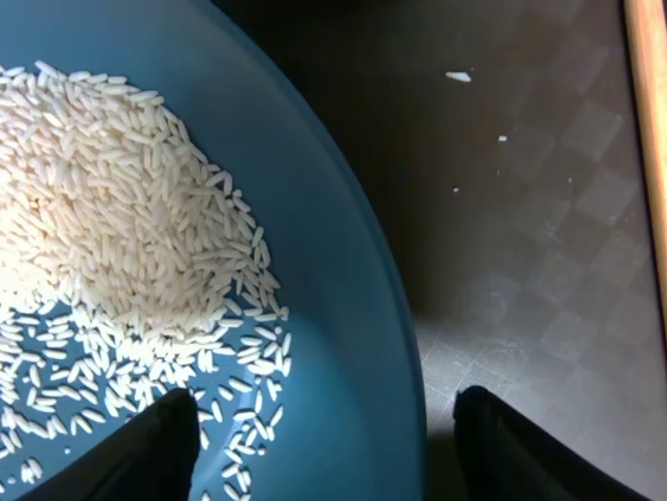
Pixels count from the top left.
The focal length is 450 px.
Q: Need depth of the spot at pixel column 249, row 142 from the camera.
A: Roughly 4.2 inches.
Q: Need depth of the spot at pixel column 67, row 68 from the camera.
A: Roughly 4.3 inches.
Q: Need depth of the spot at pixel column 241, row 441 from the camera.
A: Roughly 5.1 inches.
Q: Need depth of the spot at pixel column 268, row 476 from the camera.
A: Roughly 5.1 inches.
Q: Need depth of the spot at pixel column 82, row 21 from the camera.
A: Roughly 3.9 inches.
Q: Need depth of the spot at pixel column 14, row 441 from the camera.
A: Roughly 5.3 inches.
